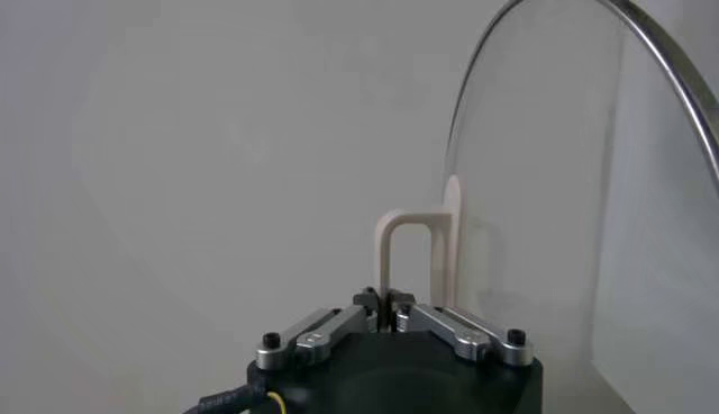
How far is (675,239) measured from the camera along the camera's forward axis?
383 millimetres

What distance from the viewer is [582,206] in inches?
20.42

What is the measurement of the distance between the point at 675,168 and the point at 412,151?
29.3 centimetres

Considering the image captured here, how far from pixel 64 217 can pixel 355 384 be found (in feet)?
2.06

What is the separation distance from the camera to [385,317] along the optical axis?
23.9 centimetres

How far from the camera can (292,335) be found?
6.59 inches

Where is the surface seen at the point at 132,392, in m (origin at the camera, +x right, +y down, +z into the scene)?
(-0.373, 0.292, 0.602)

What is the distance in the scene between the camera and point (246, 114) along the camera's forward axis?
53.3 cm

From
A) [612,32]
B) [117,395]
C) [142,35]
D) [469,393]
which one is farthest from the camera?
[117,395]

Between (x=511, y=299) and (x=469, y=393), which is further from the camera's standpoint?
(x=511, y=299)

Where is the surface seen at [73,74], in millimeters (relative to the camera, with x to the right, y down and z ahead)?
(-433, -209, 555)

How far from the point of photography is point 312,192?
54.1cm

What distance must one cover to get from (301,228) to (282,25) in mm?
287

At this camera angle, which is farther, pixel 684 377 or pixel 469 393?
pixel 684 377

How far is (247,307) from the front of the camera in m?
0.57

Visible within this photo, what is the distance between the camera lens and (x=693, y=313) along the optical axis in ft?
1.19

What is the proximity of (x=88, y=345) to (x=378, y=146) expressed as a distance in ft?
1.84
